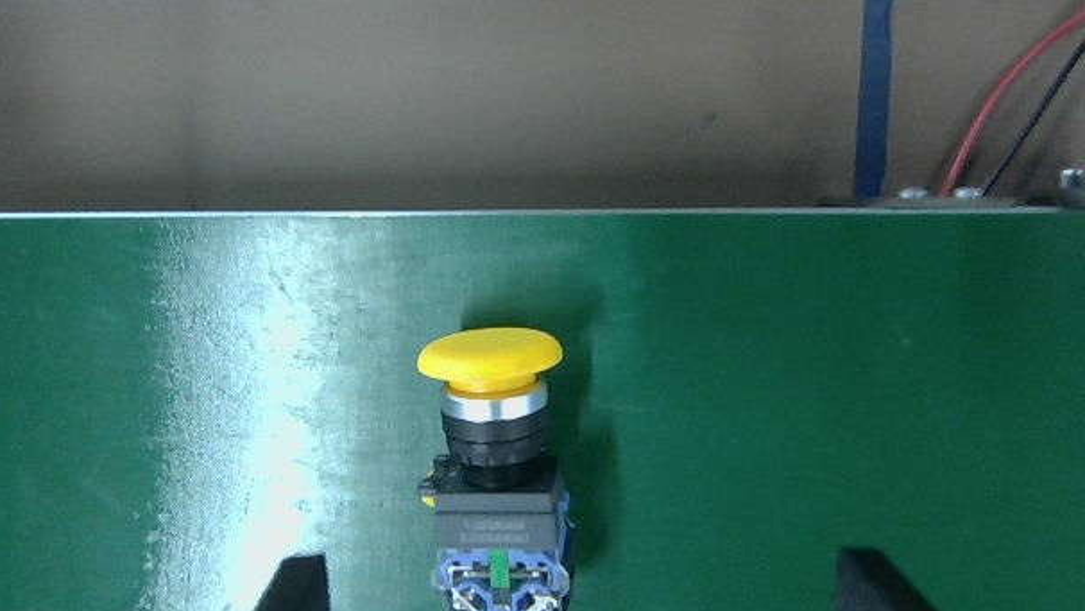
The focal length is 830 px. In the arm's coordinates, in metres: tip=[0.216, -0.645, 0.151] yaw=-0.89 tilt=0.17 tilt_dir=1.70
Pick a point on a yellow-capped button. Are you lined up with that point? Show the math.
Yellow-capped button: at (495, 359)
Spot straight below the gripper: (598, 460)
Error right in the image ≈ -0.025 m
Error up in the image ≈ 0.033 m
Image right, in the arm's axes = (cos(yaw), sin(yaw)) = (cos(-0.89), sin(-0.89)) = (0.629, -0.777)
Image up, in the arm's axes = (-sin(yaw), cos(yaw)) = (0.777, 0.629)
Move = error right · image right + error up · image up = -0.025 · (0.629, -0.777) + 0.033 · (0.777, 0.629) = (0.010, 0.040) m
New position = tip + move = (0.216, -0.645) + (0.010, 0.040) = (0.226, -0.605) m
Length of the move = √(0.010² + 0.040²) = 0.041 m
Lined up (within 0.02 m)? 0.041 ≥ 0.02, so no
